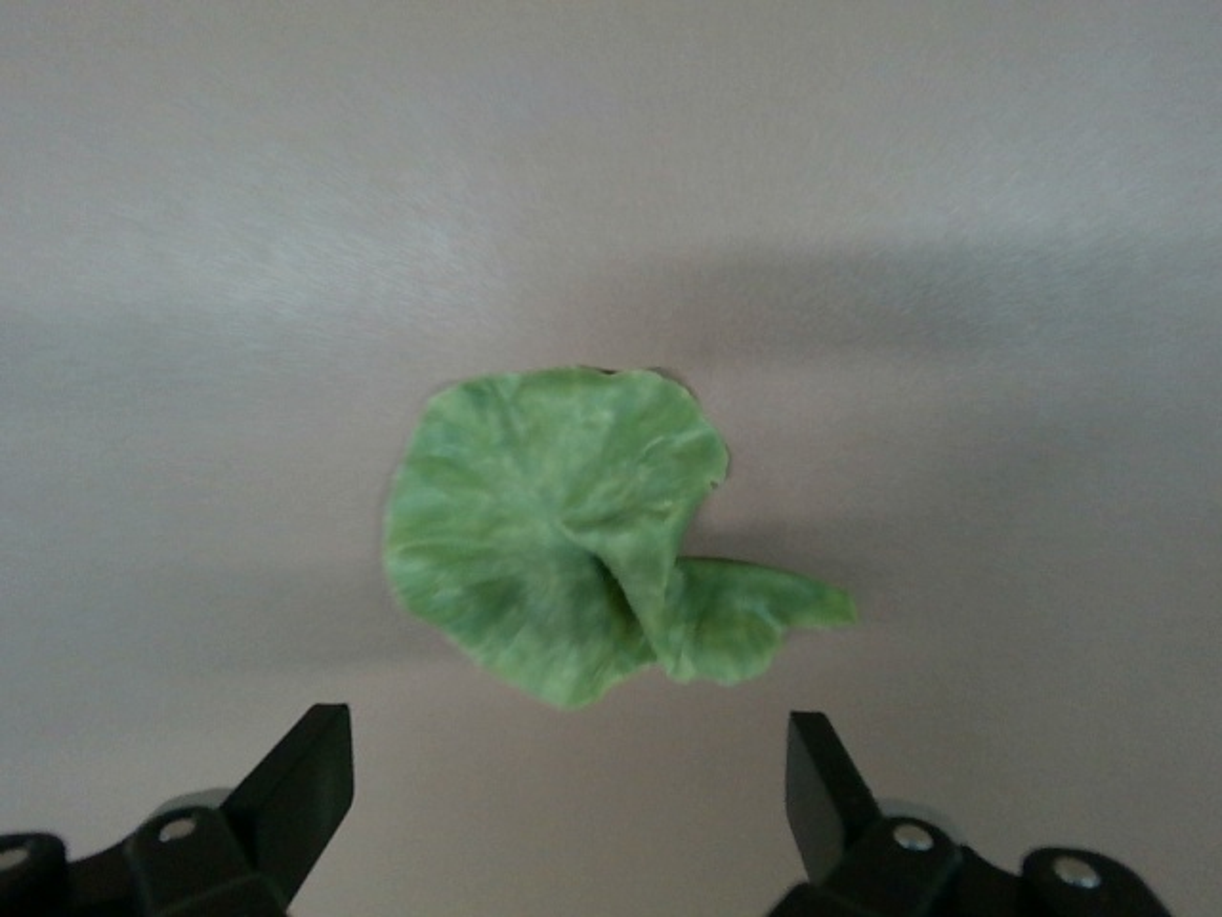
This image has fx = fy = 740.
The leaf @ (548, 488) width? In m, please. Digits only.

0.091

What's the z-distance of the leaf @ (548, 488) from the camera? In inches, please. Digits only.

9.0

